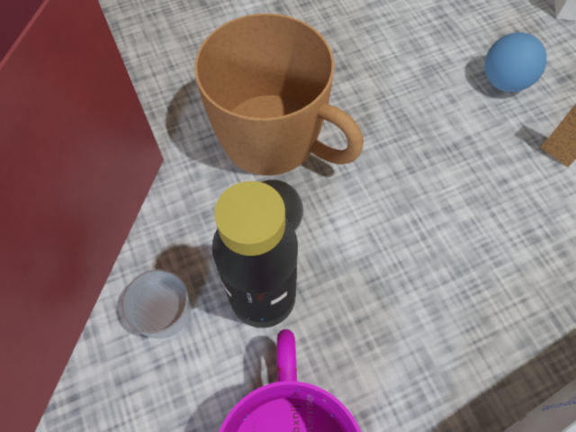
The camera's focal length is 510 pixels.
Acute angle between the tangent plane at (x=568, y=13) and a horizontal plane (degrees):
90°
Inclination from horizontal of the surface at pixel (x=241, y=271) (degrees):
71°
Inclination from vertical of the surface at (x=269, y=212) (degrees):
90°
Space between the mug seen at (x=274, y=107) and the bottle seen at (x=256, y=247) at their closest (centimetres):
5.9 centimetres
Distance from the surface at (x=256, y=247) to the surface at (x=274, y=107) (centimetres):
19.5 centimetres
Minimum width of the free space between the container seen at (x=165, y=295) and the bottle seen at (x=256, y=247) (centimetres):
2.3 centimetres
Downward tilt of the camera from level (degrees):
64°
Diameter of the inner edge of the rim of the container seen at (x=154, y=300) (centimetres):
3.7 centimetres
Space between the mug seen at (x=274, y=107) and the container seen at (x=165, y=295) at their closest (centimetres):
8.8 centimetres
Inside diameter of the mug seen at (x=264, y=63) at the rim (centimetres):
8.2 centimetres
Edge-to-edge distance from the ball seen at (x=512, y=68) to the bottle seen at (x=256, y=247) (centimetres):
21.2 centimetres
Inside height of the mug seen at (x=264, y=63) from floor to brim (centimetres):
7.1 centimetres
